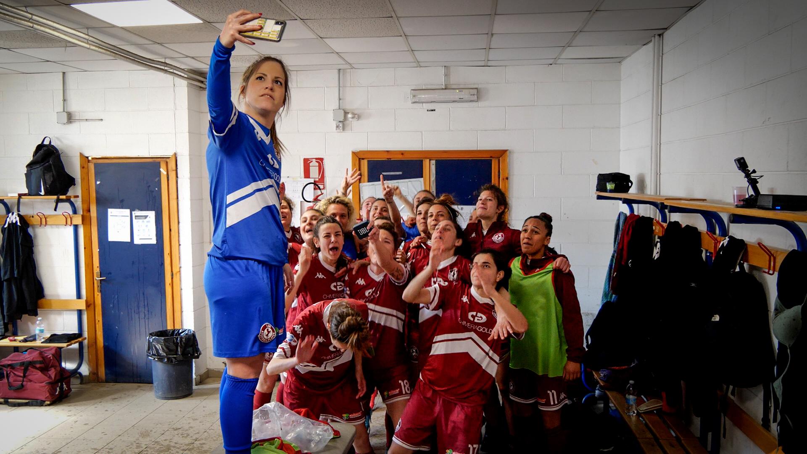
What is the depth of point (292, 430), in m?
2.254
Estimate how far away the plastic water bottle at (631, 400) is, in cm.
330.9
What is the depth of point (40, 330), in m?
4.926
